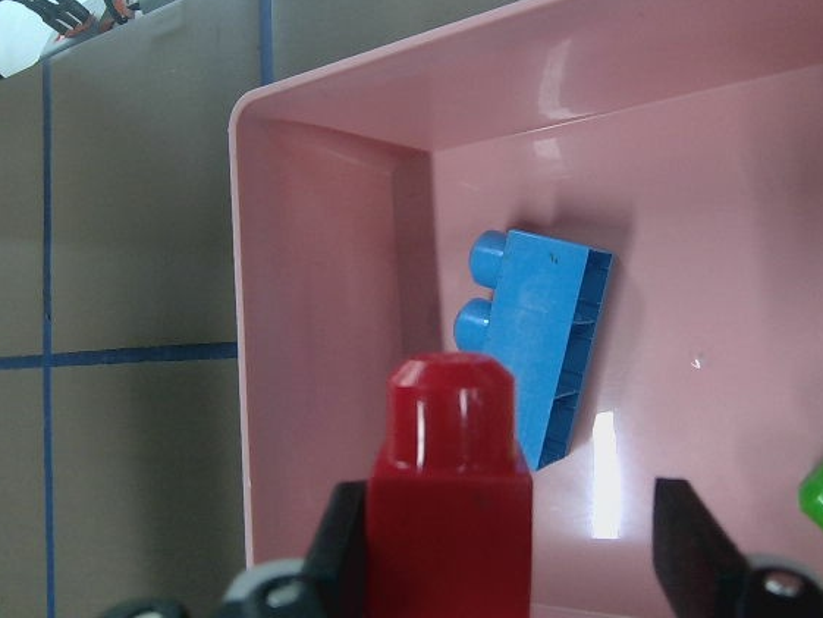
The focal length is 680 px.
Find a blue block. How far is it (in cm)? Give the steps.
Location: (539, 320)
Opposite edges: (455, 332), (587, 364)
Span in the image = sqrt((587 - 455)^2 + (364 - 332)^2) = 136 px
Real span ≈ 6.1 cm
Distance from the camera = focal length * real span / span in the image = 680 * 6.1 / 136 = 30.5 cm
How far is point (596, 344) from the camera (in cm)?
30.0
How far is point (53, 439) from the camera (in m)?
0.512
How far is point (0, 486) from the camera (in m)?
0.543
